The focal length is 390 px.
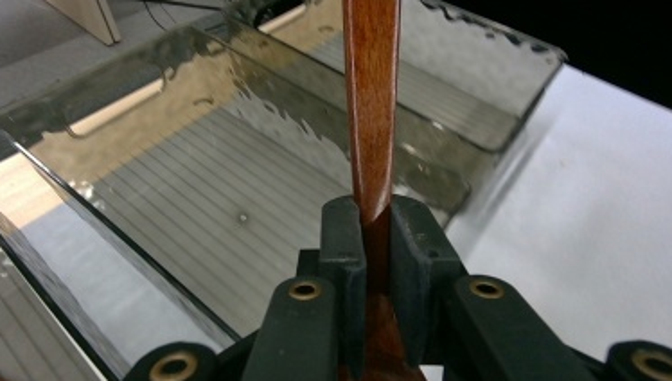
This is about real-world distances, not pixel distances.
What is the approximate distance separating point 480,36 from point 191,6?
5.328ft

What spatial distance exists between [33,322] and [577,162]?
0.440m

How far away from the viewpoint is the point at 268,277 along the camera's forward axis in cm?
26.5

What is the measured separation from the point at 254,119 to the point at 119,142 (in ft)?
0.362

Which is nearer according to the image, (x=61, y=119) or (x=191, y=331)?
(x=191, y=331)

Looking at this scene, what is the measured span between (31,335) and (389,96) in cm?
26.9

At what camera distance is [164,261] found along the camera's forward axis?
268 mm

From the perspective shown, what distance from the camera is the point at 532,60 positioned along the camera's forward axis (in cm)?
34.4

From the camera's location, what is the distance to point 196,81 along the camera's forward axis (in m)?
0.348

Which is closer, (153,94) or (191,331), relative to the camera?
(191,331)

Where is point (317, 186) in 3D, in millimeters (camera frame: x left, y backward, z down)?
(15, -317, -3)

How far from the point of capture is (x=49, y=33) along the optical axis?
60.26 inches

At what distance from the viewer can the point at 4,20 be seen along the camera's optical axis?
1.561m

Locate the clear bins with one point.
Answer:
(229,121)

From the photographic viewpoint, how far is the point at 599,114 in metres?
0.399

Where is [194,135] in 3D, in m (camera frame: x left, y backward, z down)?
(0.124, -0.344, -0.048)

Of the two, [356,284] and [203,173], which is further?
[203,173]

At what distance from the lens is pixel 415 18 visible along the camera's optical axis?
390mm
